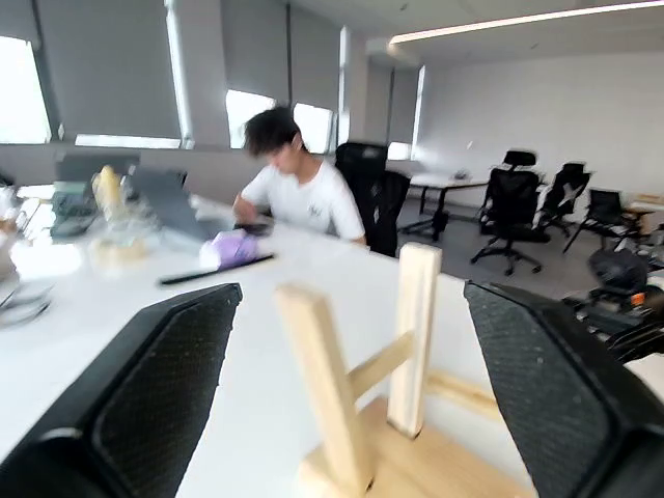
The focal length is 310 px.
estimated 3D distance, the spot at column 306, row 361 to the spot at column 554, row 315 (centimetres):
18
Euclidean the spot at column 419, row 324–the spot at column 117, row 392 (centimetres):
30
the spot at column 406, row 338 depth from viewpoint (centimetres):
32
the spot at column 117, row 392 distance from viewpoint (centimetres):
5
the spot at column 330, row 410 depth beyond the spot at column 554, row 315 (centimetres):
17
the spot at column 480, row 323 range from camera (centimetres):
9
